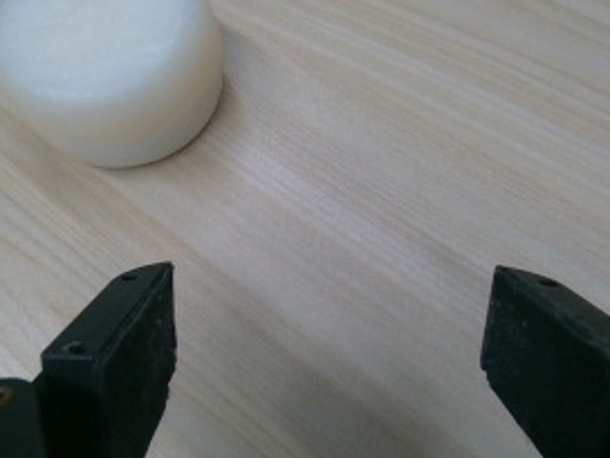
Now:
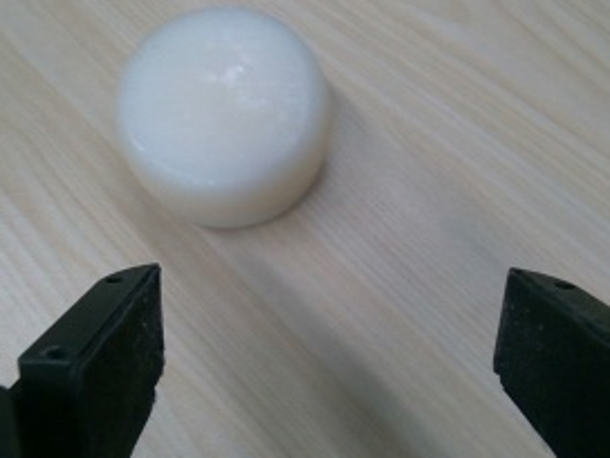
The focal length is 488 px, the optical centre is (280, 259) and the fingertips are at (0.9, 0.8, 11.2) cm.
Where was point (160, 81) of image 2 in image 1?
[30, 12]
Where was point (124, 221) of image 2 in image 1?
[25, 180]
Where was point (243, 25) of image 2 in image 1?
out of view
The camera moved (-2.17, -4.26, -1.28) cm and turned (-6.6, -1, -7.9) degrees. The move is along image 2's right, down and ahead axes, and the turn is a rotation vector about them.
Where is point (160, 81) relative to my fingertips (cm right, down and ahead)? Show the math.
In image 1: (30, 12)
Lens distortion: small
With the camera's turn undone = (30, 12) rotated by (6.6, 1, 7.9) degrees = (65, -95)
Shift in y = -95 - 81 = -176 px
Pixels from centre = -95 - 259 = -354 px
Depth = (focal length * move down - pixels from centre * move ahead) / shift = (488 * (-4.26) - (-354) * (-1.28)) / (-176) = (-2078.88 - 453.12) / (-176) = -2532 / (-176) = 14.4 cm
Right of the camera = (x - centre x) * depth / focal length = (160 - 280) * 14.4 / 488 = -3.5 cm
Down from the camera = (y - centre y) * depth / focal length = (81 - 259) * 14.4 / 488 = -5.3 cm
From the fingertips = (right, down, depth) - fingertips = (-3.5, -5.3, 14.4) - (0.9, 0.8, 11.2) = (-4.4, -6.1, 3.2) cm
Between the fingers? no
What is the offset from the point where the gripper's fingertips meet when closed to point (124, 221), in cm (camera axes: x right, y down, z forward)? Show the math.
In image 1: (25, 180)
Lens distortion: small
With the camera's turn undone = (25, 180) rotated by (6.6, 1, 7.9) degrees = (46, 87)
Shift in y = 87 - 221 = -134 px
Pixels from centre = 87 - 259 = -172 px
Depth = (focal length * move down - pixels from centre * move ahead) / shift = (488 * (-4.26) - (-172) * (-1.28)) / (-134) = (-2078.88 - 220.16) / (-134) = -2299.04 / (-134) = 17.2 cm
Right of the camera = (x - centre x) * depth / focal length = (124 - 280) * 17.2 / 488 = -5.5 cm
Down from the camera = (y - centre y) * depth / focal length = (221 - 259) * 17.2 / 488 = -1.3 cm
From the fingertips = (right, down, depth) - fingertips = (-5.5, -1.3, 17.2) - (0.9, 0.8, 11.2) = (-6.4, -2.1, 6.0) cm
Between the fingers? no
